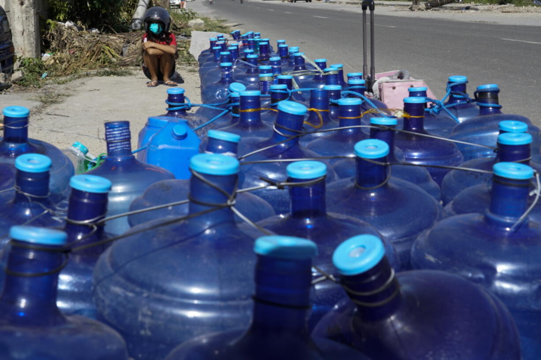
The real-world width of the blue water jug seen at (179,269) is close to 23 cm.
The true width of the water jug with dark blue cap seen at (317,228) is 26 cm.
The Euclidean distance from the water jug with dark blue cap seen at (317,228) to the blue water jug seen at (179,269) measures 30 cm.
